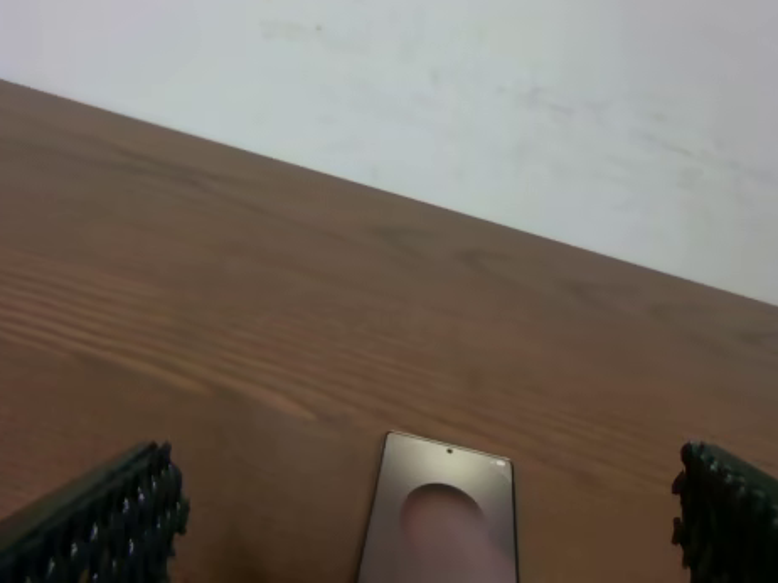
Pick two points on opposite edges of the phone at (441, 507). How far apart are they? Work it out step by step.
Actual span ~ 7.6 cm
Edges: (373, 507), (514, 507)
Span in pixels = 514 - 373 = 141 px
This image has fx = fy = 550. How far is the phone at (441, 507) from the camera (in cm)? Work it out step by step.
Depth = focal length * actual span / span in pixels = 550 * 7.6 / 141 = 29.6 cm
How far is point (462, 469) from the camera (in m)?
0.304
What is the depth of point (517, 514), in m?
0.301
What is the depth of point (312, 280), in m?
0.426
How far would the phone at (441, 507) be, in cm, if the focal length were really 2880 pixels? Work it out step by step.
Depth = focal length * actual span / span in pixels = 2880 * 7.6 / 141 = 155.2 cm
